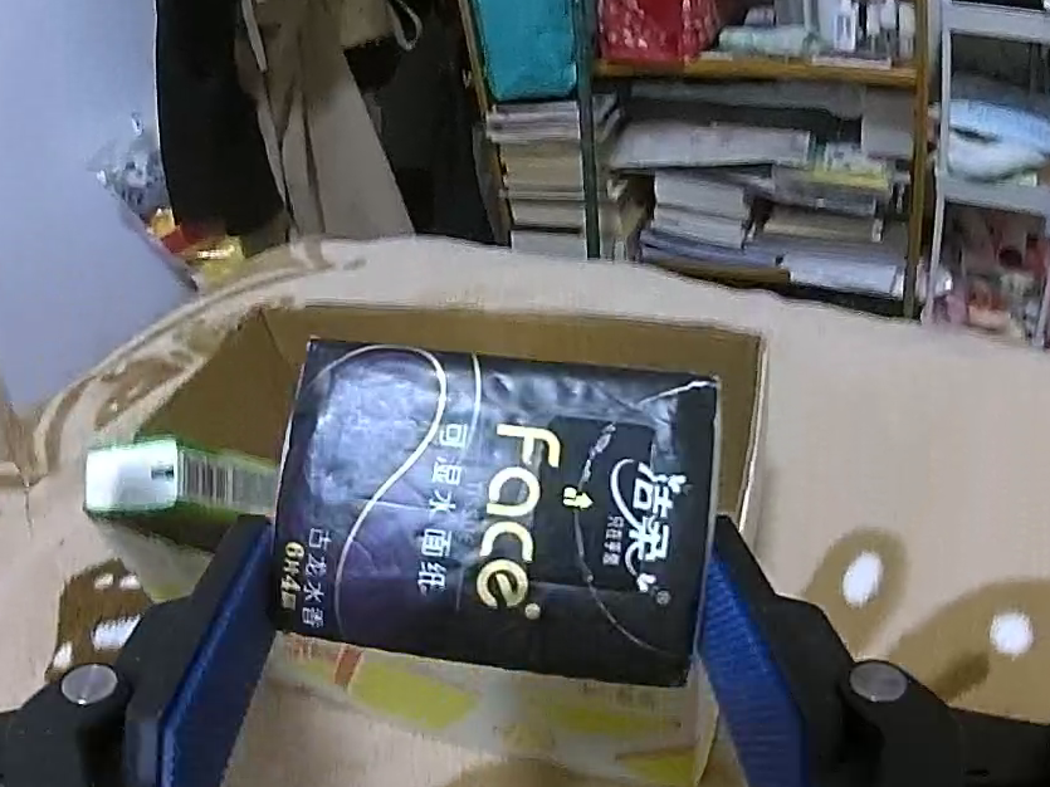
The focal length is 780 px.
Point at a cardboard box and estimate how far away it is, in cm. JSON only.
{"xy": [650, 736], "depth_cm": 22.0}
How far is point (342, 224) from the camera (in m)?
1.32
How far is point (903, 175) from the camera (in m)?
0.98
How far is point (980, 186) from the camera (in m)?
0.85
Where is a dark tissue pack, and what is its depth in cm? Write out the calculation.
Location: (518, 514)
Edges: (280, 490), (708, 534)
Apparent span = √((708 − 280)² + (534 − 490)²) = 430 px
True span ≈ 6.1 cm
Distance from the camera = focal length × true span ÷ apparent span = 780 × 6.1 ÷ 430 = 11.1 cm
